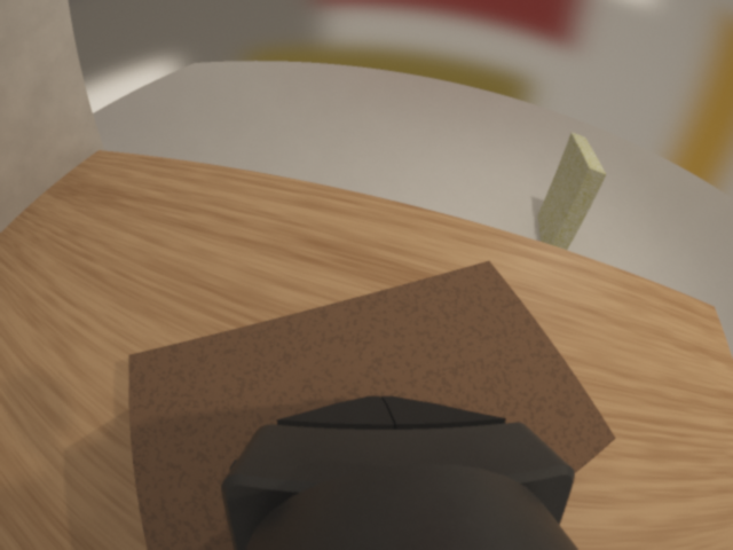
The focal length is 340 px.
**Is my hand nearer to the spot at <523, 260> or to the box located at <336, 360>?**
the box located at <336, 360>

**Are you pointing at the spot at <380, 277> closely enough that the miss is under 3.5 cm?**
no

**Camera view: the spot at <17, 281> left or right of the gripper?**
left

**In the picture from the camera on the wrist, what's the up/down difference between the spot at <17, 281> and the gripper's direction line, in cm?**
up by 5.5 cm

